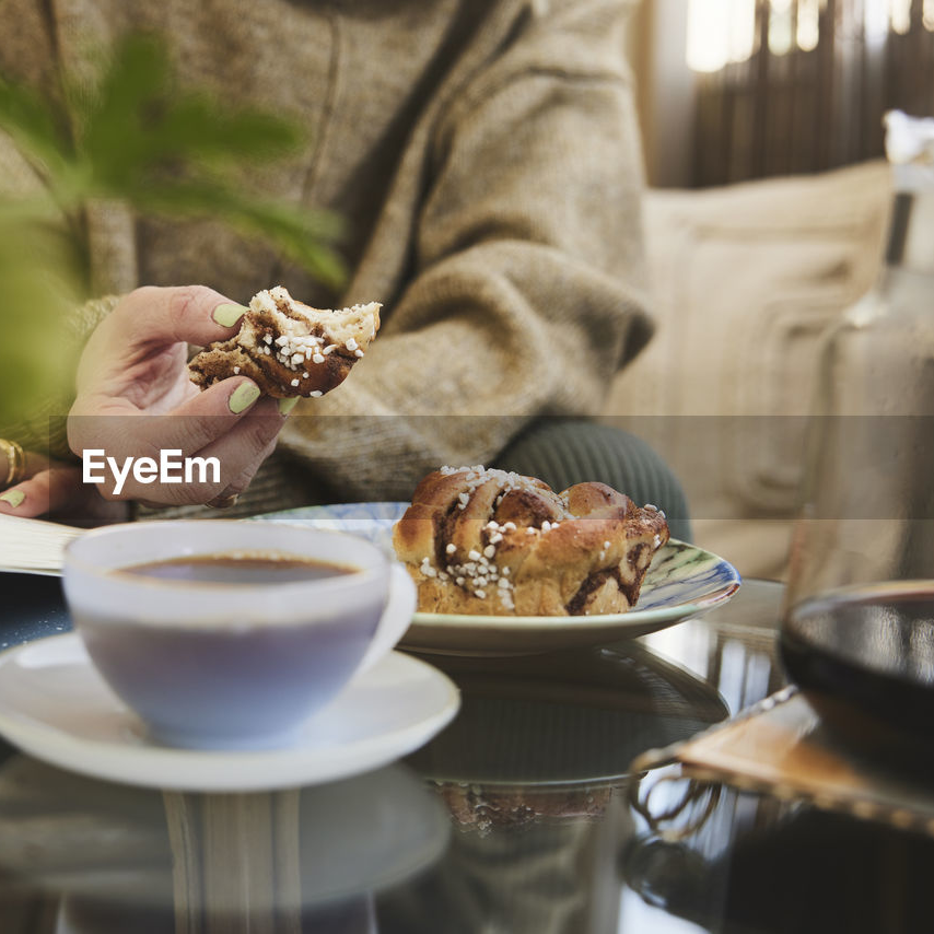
the white plate with blue pattern at (474, 633) length: 0.185 m.
the white plate with blue pattern at (474, 633) observed depth: 0.564 m.
